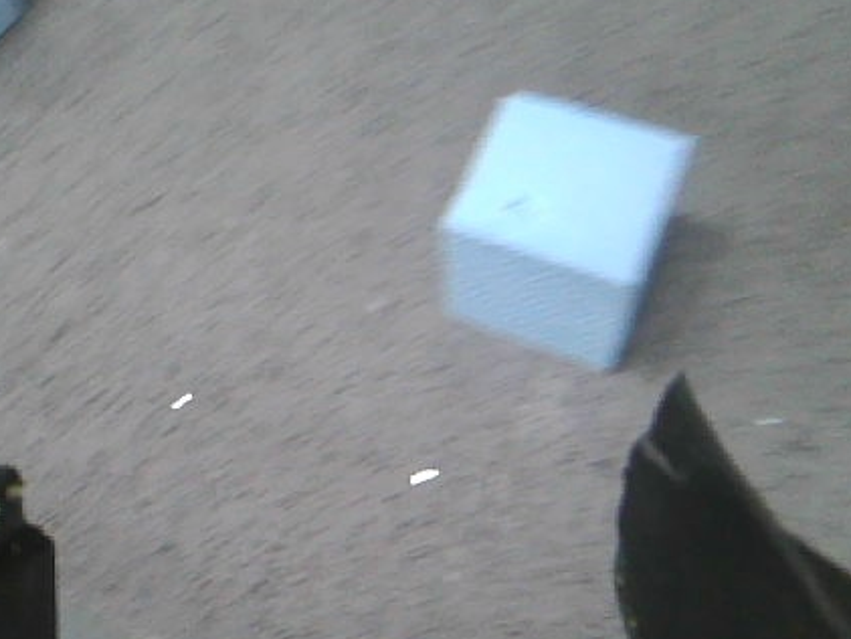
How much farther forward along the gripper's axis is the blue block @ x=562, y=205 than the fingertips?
The blue block @ x=562, y=205 is 7.9 in ahead.
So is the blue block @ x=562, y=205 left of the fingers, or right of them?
Right, no doubt.
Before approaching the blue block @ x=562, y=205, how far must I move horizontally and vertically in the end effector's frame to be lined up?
Shift 3.0 in to the right and 0.9 in down.
